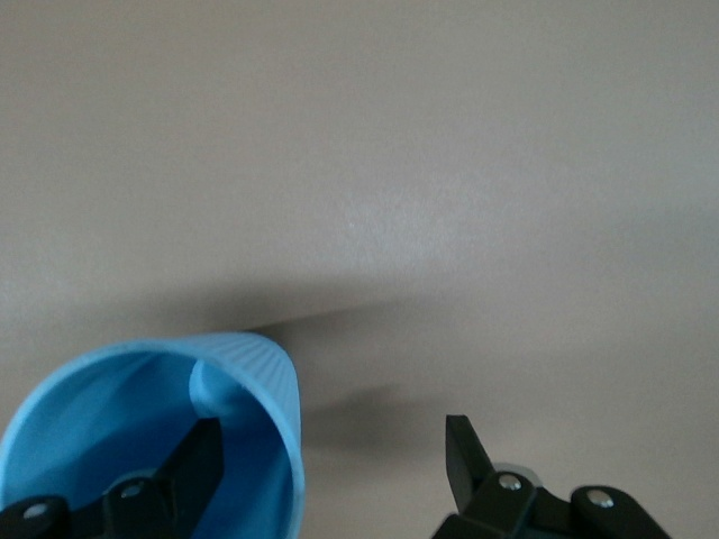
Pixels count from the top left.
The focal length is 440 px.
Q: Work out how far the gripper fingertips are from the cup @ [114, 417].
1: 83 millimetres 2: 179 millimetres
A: 1: 83 millimetres
